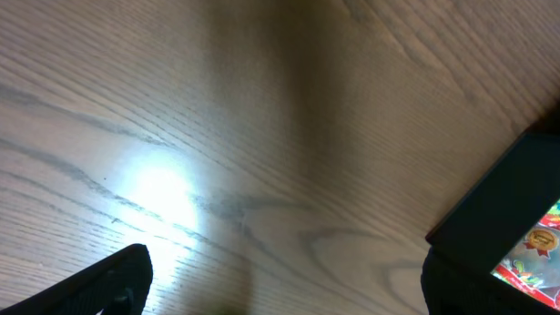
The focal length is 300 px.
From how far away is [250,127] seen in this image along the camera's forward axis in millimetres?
277

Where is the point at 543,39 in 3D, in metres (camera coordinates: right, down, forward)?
(0.299, -0.134, 0.328)

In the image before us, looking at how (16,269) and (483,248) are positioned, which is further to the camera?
(483,248)

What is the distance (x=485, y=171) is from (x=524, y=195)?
0.057 metres

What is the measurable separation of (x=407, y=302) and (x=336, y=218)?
0.166m

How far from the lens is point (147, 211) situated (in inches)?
10.77

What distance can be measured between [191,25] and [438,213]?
1.100 ft

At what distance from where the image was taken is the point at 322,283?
1.107 ft

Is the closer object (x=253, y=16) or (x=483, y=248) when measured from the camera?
(x=253, y=16)

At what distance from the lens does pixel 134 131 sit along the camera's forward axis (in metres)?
0.255

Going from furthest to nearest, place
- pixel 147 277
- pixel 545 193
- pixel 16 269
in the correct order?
1. pixel 545 193
2. pixel 16 269
3. pixel 147 277

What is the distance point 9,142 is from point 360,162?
12.19 inches

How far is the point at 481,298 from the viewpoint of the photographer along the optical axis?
0.221 ft

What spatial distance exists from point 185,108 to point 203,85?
0.026 metres

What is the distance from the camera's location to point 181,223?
28.3 cm

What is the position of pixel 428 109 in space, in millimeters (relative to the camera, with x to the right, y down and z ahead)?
(160, -52, 315)

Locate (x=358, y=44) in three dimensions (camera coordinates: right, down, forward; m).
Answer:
(0.075, -0.109, 0.281)

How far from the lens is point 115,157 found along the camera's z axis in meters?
0.256

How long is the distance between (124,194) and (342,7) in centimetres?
26.1

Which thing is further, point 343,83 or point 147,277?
point 343,83

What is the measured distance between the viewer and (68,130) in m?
0.243

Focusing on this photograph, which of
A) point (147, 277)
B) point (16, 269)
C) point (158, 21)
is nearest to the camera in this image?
point (147, 277)

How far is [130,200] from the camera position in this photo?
0.878ft
